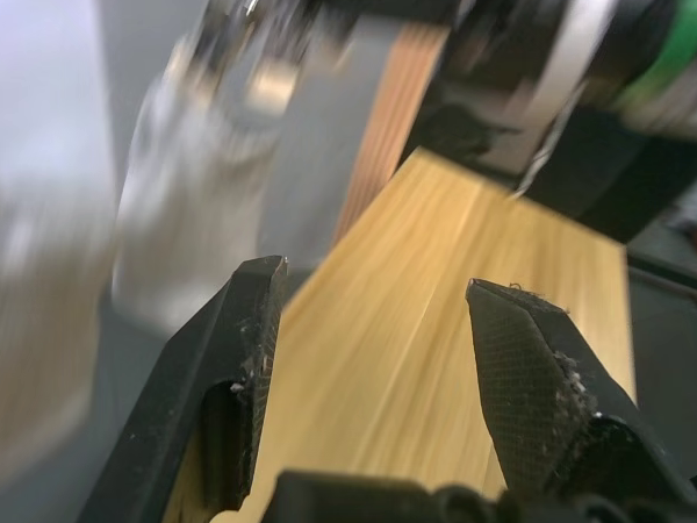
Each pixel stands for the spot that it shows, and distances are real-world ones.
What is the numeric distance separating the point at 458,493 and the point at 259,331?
3.5 centimetres

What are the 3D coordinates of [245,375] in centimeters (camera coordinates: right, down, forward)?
(-1.4, 1.5, 6.2)

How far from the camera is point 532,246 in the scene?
0.513 metres

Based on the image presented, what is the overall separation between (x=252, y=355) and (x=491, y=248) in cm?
47.4

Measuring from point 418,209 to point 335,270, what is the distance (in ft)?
0.521

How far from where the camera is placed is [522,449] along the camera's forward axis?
74 millimetres

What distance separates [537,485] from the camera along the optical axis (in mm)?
69

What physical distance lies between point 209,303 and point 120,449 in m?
0.026

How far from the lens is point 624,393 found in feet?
0.213

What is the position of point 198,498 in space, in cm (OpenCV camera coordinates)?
(-2.0, 3.1, 6.0)

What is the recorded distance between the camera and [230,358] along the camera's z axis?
2.53 inches

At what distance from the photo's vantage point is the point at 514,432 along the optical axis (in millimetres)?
77

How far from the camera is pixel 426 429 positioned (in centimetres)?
33.6

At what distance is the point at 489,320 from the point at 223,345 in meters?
0.054

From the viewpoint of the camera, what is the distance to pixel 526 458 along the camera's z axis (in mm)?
72

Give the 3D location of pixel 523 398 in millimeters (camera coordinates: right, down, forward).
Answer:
(28, 22, 75)

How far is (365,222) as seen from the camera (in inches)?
20.39

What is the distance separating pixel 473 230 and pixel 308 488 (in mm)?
505
